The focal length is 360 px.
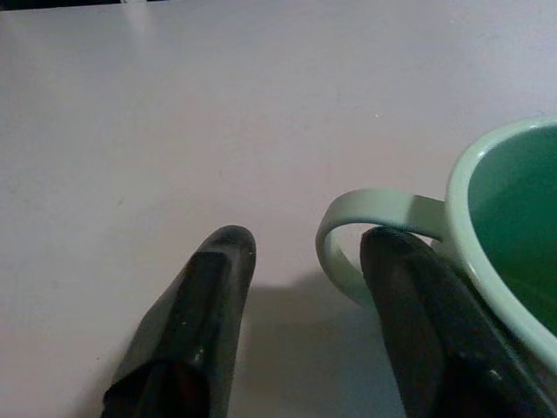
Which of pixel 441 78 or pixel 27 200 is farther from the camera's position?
pixel 441 78

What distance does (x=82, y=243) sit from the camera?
0.569 feet

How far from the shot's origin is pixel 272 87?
0.261 m

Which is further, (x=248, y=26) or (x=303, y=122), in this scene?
(x=248, y=26)

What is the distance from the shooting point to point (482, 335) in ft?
0.191

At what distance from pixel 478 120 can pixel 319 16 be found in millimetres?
201

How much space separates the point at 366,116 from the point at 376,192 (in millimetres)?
145

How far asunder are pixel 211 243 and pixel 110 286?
0.316ft

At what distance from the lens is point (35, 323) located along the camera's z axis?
0.478 ft

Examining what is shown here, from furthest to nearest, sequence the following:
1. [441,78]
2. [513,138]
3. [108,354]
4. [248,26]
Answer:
1. [248,26]
2. [441,78]
3. [108,354]
4. [513,138]

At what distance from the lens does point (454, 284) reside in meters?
0.068

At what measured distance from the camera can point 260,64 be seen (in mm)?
287

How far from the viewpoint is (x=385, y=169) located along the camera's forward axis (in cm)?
19.5

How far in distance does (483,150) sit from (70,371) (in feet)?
0.517

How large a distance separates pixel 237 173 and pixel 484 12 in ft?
0.967

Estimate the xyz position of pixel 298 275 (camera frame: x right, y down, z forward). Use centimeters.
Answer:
(0.7, 2.8, 14.3)

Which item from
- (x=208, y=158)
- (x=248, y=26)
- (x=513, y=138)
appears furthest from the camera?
(x=248, y=26)

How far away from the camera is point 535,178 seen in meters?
0.101

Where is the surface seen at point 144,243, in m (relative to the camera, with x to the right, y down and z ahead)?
(-0.066, 0.018, 0.170)

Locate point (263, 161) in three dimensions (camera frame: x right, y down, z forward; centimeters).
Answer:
(-1.1, -2.6, 20.5)

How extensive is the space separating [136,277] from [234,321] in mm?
99

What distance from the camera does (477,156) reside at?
91 millimetres

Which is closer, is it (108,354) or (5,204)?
(108,354)
